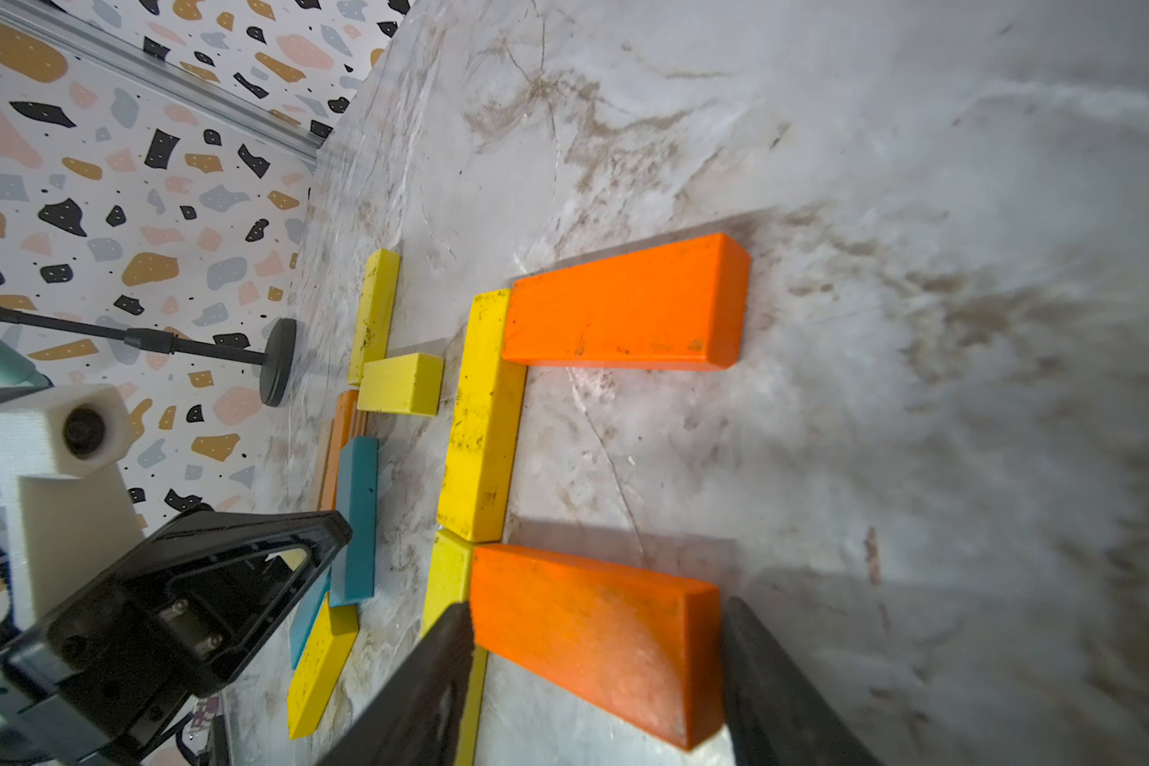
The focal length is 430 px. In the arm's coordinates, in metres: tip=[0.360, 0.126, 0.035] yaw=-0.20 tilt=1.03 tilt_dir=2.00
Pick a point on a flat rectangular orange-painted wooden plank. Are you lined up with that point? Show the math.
Flat rectangular orange-painted wooden plank: at (590, 638)
Spot straight below the gripper: (621, 620)
Offset right in the image ≈ -0.011 m
Offset up in the image ≈ -0.005 m
Image right, in the arm's axes = (cos(yaw), sin(yaw)) = (cos(-0.20), sin(-0.20)) = (0.980, -0.199)
Image up, in the arm's axes = (-sin(yaw), cos(yaw)) = (0.199, 0.980)
Move = offset right * image right + offset up * image up = -0.011 * (0.980, -0.199) + (-0.005) * (0.199, 0.980) = (-0.012, -0.003) m
New position = tip + move = (0.360, 0.126) + (-0.012, -0.003) = (0.348, 0.123) m
Distance to move = sqrt((-0.012)^2 + (-0.003)^2) = 0.012 m
Lined up (within 0.02 m)? 0.012 < 0.02, so yes
